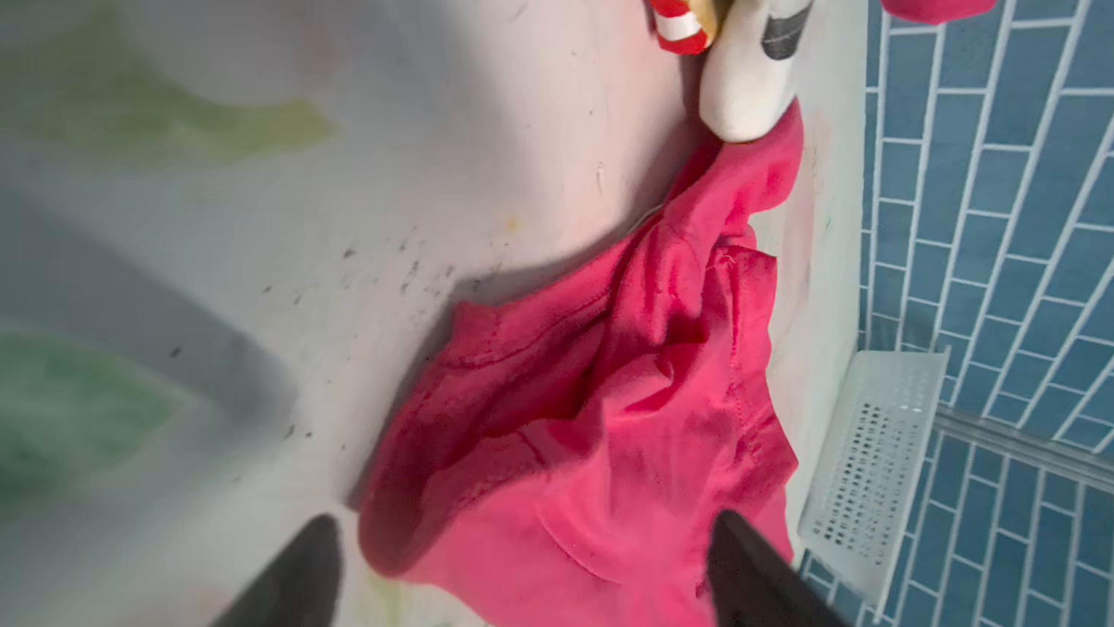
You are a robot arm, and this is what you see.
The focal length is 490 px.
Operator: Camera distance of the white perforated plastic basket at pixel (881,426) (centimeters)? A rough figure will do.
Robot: It's roughly 69 cm from the lens.
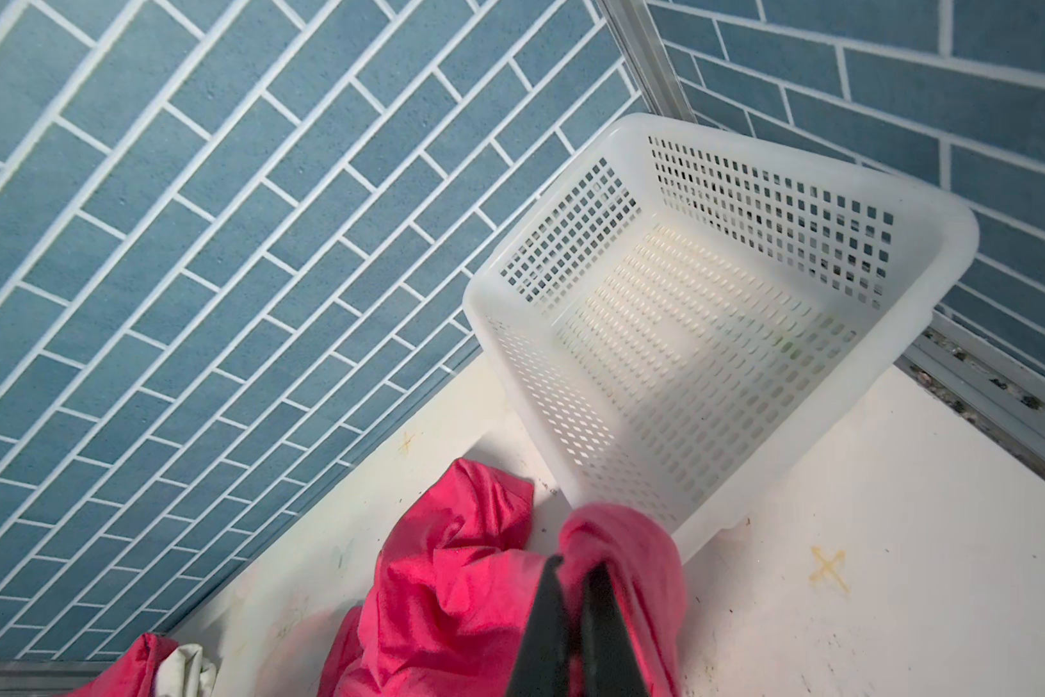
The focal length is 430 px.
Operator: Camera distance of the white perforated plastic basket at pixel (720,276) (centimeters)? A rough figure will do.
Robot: It's roughly 42 cm from the lens.
